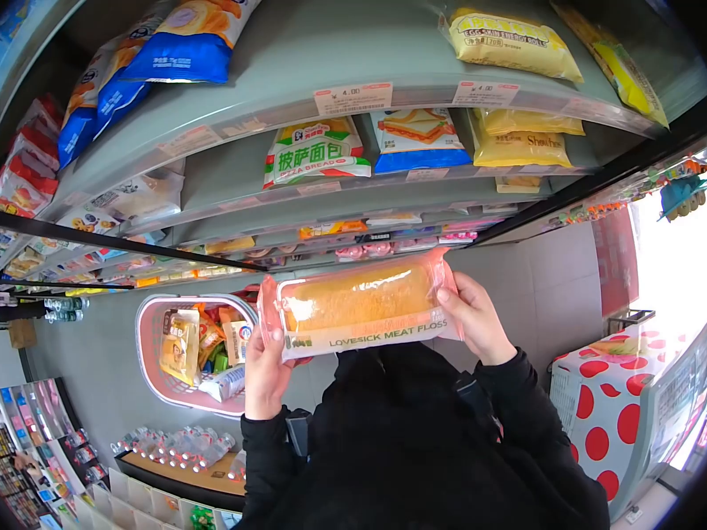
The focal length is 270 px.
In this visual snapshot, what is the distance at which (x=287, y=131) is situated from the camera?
1.096 ft

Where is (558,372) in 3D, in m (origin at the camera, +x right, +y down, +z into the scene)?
(1.087, 0.568, 1.039)

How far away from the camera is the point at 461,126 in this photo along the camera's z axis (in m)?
0.340

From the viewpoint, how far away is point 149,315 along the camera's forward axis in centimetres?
62.1

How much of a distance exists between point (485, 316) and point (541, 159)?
24.5 centimetres

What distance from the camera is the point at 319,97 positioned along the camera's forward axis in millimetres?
162

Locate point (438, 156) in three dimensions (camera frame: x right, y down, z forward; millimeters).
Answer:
(109, -137, 315)

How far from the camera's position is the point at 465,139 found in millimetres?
341

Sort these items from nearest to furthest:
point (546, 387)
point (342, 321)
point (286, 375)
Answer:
point (342, 321), point (286, 375), point (546, 387)

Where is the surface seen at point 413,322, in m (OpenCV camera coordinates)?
(0.066, 0.063, 0.288)

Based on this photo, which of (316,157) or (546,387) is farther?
(546,387)

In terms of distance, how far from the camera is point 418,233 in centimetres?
91.6

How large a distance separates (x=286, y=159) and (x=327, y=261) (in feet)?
2.673

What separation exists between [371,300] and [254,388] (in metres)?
0.188

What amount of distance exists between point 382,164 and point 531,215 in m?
0.606

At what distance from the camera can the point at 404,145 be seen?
0.304m

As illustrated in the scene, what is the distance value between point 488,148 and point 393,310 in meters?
0.241

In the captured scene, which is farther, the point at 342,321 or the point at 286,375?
the point at 286,375

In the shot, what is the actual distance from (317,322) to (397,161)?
217 mm

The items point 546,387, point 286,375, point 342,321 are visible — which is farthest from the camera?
point 546,387

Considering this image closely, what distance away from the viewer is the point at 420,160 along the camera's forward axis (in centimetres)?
31.8

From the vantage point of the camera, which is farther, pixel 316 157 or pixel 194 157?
pixel 194 157

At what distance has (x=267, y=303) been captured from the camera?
0.329 m
